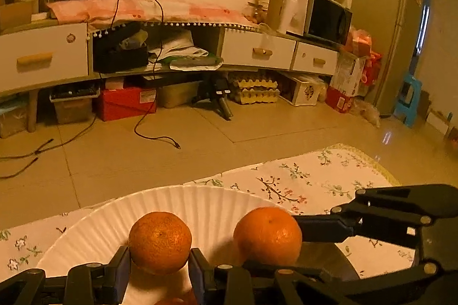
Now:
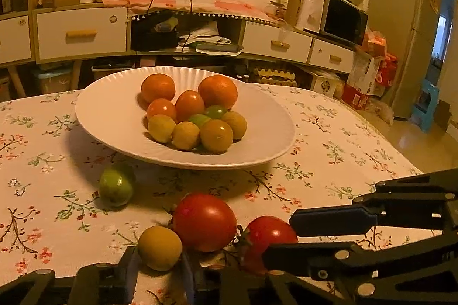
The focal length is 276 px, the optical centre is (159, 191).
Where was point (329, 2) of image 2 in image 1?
[313, 2]
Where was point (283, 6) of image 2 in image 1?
[262, 7]
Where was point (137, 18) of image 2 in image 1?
[99, 35]
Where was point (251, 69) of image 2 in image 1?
[231, 80]
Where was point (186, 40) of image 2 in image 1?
[158, 56]
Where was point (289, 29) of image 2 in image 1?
[271, 34]
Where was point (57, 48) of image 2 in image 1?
[8, 80]
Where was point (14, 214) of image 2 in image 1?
out of view
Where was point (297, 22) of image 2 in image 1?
[279, 25]
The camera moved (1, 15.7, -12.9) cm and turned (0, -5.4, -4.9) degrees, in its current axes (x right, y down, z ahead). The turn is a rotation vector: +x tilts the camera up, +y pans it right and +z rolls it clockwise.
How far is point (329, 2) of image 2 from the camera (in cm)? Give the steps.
Match in image 1: (313, 2)
Lens distortion: too large to triangulate
Estimated depth ≈ 99.9 cm
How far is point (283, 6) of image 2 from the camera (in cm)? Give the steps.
Match in image 1: (262, 7)
Lens distortion: too large to triangulate
Estimated depth ≈ 115.6 cm
